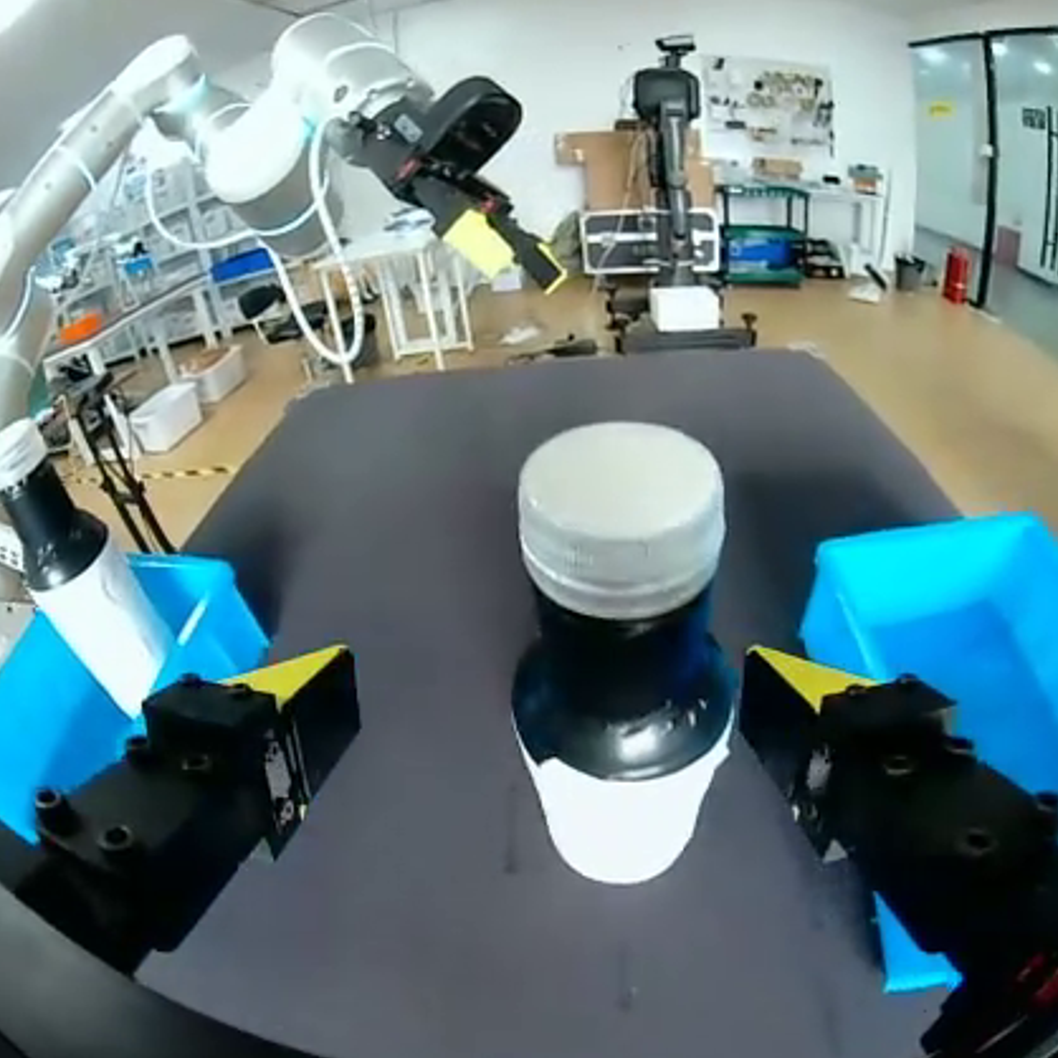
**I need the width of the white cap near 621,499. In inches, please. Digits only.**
1.5

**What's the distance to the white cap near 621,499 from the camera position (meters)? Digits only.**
0.096

